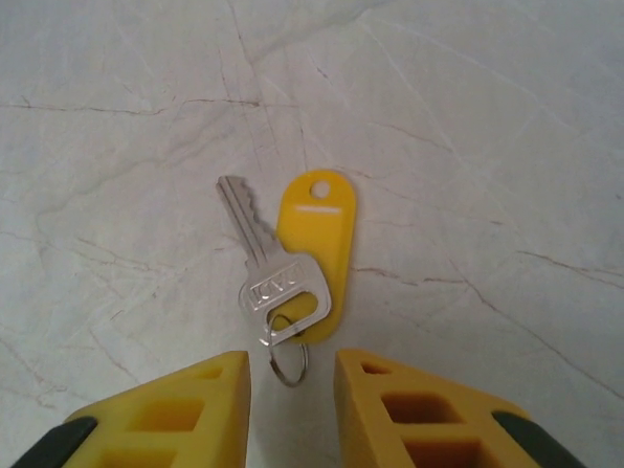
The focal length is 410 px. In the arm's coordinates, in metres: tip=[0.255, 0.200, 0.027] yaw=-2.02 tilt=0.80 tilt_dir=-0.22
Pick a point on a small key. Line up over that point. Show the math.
Small key: at (281, 274)
Where the gripper would land: (305, 370)
Error right in the image ≈ -0.006 m
Error up in the image ≈ 0.026 m
Image right, in the arm's axes = (cos(yaw), sin(yaw)) = (cos(-2.02), sin(-2.02)) = (-0.434, -0.901)
Image up, in the arm's axes = (-sin(yaw), cos(yaw)) = (0.901, -0.434)
Move = error right × image right + error up × image up = -0.006 × (-0.434, -0.901) + 0.026 × (0.901, -0.434) = (0.026, -0.006) m
Target = tip + move = (0.255, 0.200) + (0.026, -0.006) = (0.281, 0.194) m
Distance to move = √(0.026² + (-0.006)²) = 0.027 m
Lined up before moving (within 0.02 m)? 0.027 ≥ 0.02, so no
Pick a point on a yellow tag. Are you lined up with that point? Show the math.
Yellow tag: at (317, 208)
Where the gripper would land: (305, 370)
Error right in the image ≈ 0.006 m
Error up in the image ≈ 0.044 m
Image right, in the arm's axes = (cos(yaw), sin(yaw)) = (cos(-2.02), sin(-2.02)) = (-0.434, -0.901)
Image up, in the arm's axes = (-sin(yaw), cos(yaw)) = (0.901, -0.434)
Move = error right × image right + error up × image up = 0.006 × (-0.434, -0.901) + 0.044 × (0.901, -0.434) = (0.037, -0.025) m
Target = tip + move = (0.255, 0.200) + (0.037, -0.025) = (0.292, 0.175) m
Distance to move = √(0.037² + (-0.025)²) = 0.045 m
Lined up (within 0.02 m)? 0.045 ≥ 0.02, so no
